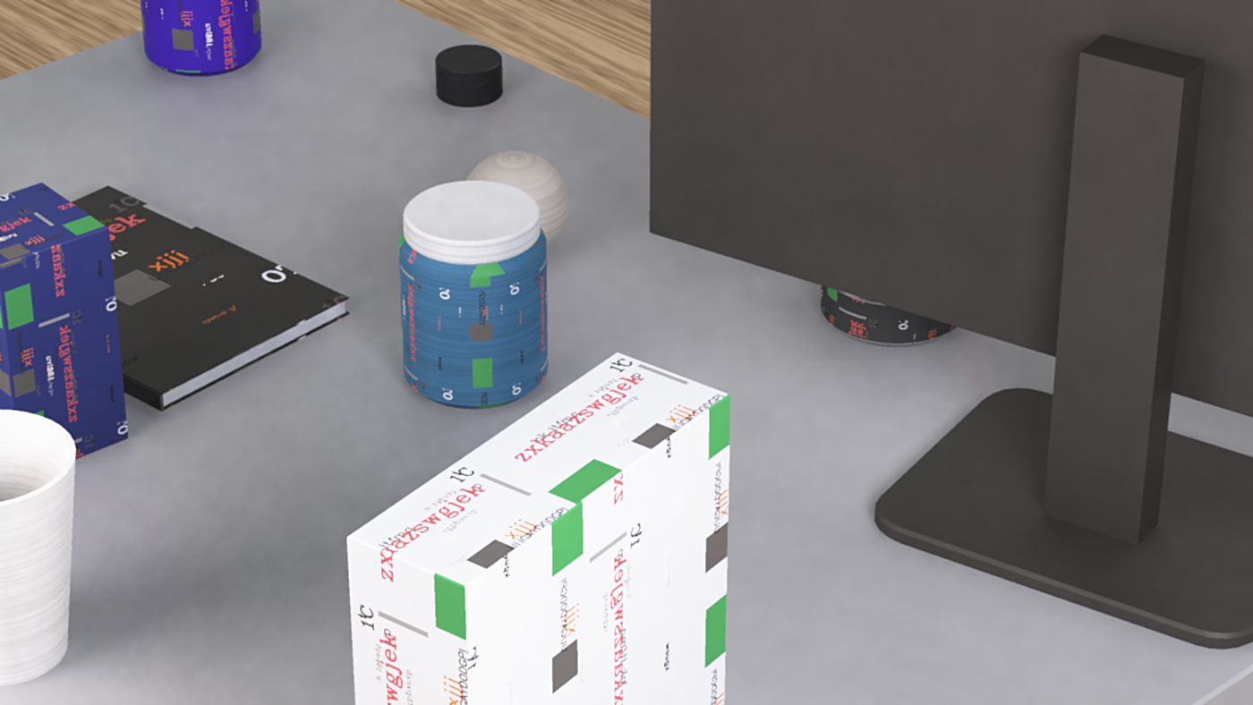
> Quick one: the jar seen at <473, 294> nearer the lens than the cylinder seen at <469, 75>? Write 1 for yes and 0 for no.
1
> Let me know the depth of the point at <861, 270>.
about 1.74 meters
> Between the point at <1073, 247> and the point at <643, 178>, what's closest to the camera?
the point at <1073, 247>
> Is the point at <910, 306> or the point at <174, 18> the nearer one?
the point at <910, 306>
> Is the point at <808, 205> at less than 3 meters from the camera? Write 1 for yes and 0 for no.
1
